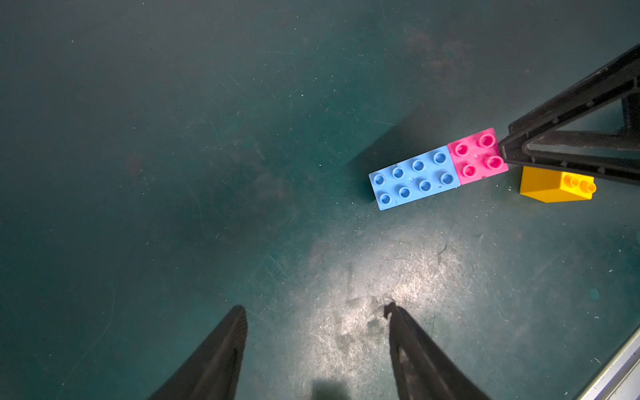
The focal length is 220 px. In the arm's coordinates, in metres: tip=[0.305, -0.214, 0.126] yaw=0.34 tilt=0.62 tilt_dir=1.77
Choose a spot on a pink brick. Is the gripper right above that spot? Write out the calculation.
Pink brick: pixel (478, 163)
Where the gripper would land: (305, 272)
Offset right in the image ≈ 0.124 m
Offset up in the image ≈ 0.081 m
Image right, in the arm's axes = (cos(yaw), sin(yaw)) = (cos(0.34), sin(0.34)) = (0.943, 0.333)
Image up, in the arm's axes = (-sin(yaw), cos(yaw)) = (-0.333, 0.943)
Move = offset right × image right + offset up × image up = 0.124 × (0.943, 0.333) + 0.081 × (-0.333, 0.943) = (0.090, 0.118) m
Target = tip + move = (0.305, -0.214) + (0.090, 0.118) = (0.395, -0.096) m
Distance to move = √(0.090² + 0.118²) = 0.148 m
Lined up (within 0.02 m)? 0.148 ≥ 0.02, so no
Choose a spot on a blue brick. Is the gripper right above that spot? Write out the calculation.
Blue brick: pixel (421, 177)
Where the gripper would land: (305, 272)
Offset right in the image ≈ 0.085 m
Offset up in the image ≈ 0.073 m
Image right, in the arm's axes = (cos(yaw), sin(yaw)) = (cos(0.34), sin(0.34)) = (0.943, 0.333)
Image up, in the arm's axes = (-sin(yaw), cos(yaw)) = (-0.333, 0.943)
Move = offset right × image right + offset up × image up = 0.085 × (0.943, 0.333) + 0.073 × (-0.333, 0.943) = (0.056, 0.097) m
Target = tip + move = (0.305, -0.214) + (0.056, 0.097) = (0.361, -0.117) m
Distance to move = √(0.056² + 0.097²) = 0.112 m
Lined up (within 0.02 m)? 0.112 ≥ 0.02, so no
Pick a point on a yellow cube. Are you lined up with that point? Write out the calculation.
Yellow cube: pixel (545, 185)
Where the gripper would land: (305, 272)
Offset right in the image ≈ 0.226 m
Offset up in the image ≈ 0.075 m
Image right, in the arm's axes = (cos(yaw), sin(yaw)) = (cos(0.34), sin(0.34)) = (0.943, 0.333)
Image up, in the arm's axes = (-sin(yaw), cos(yaw)) = (-0.333, 0.943)
Move = offset right × image right + offset up × image up = 0.226 × (0.943, 0.333) + 0.075 × (-0.333, 0.943) = (0.188, 0.146) m
Target = tip + move = (0.305, -0.214) + (0.188, 0.146) = (0.493, -0.068) m
Distance to move = √(0.188² + 0.146²) = 0.238 m
Lined up (within 0.02 m)? 0.238 ≥ 0.02, so no
